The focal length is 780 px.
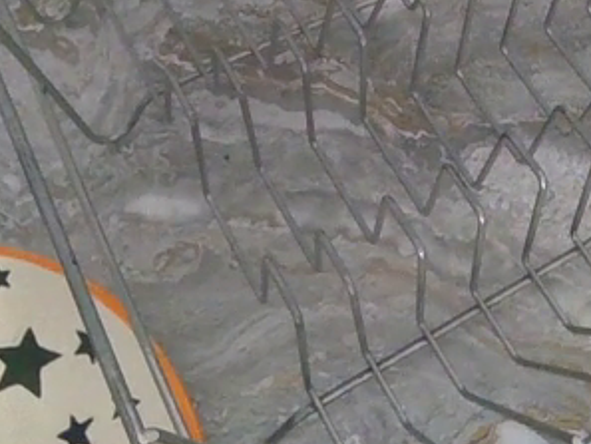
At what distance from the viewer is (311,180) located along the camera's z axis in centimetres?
36.0

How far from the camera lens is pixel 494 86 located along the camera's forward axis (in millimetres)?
377

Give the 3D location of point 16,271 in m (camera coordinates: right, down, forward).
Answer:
(-0.111, 0.019, 0.321)

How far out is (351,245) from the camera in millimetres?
349

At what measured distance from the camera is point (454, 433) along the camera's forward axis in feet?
1.05

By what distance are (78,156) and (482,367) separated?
0.20 metres

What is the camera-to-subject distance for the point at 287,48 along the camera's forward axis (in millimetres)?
385

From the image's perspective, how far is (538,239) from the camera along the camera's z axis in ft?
1.15

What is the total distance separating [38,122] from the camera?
1.217 ft

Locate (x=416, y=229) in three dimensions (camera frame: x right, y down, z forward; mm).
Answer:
(55, 3, 352)

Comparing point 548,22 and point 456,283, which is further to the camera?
point 548,22

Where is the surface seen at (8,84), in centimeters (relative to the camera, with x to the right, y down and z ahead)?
(-13.9, -6.7, 37.9)

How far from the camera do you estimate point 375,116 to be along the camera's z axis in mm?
371

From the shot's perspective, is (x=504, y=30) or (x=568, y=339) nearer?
(x=568, y=339)

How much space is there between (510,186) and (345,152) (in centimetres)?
7.8

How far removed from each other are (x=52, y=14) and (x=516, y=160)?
24.2 centimetres

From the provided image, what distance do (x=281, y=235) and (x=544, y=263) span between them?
0.384ft

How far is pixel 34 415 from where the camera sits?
1.030 ft

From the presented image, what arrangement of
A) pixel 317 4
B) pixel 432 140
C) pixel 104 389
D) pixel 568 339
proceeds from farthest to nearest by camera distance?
pixel 317 4 → pixel 432 140 → pixel 568 339 → pixel 104 389

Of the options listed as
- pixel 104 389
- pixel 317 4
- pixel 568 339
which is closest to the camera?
pixel 104 389

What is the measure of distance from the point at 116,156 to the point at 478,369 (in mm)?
187

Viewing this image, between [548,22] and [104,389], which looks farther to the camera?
[548,22]

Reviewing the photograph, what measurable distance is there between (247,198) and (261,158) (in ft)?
0.07
